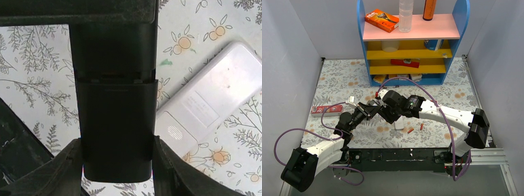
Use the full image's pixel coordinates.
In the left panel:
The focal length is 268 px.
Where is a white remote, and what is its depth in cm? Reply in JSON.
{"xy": [215, 98], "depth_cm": 26.6}
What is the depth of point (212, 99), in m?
0.27
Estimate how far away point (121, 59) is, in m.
0.12
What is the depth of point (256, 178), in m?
0.30
